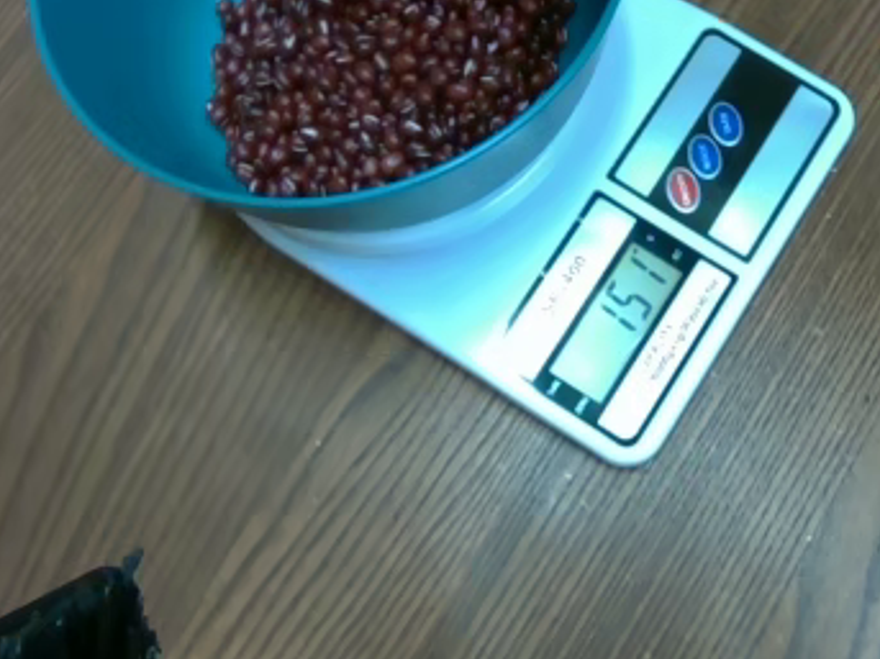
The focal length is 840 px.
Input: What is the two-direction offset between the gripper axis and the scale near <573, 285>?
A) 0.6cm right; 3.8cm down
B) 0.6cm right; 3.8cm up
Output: A
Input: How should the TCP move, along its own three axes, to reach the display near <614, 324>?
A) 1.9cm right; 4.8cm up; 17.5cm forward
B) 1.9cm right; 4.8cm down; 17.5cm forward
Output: B
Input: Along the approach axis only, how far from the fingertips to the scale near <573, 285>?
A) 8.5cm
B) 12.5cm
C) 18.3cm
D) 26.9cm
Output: C
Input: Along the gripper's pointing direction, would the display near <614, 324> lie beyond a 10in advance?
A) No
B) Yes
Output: A
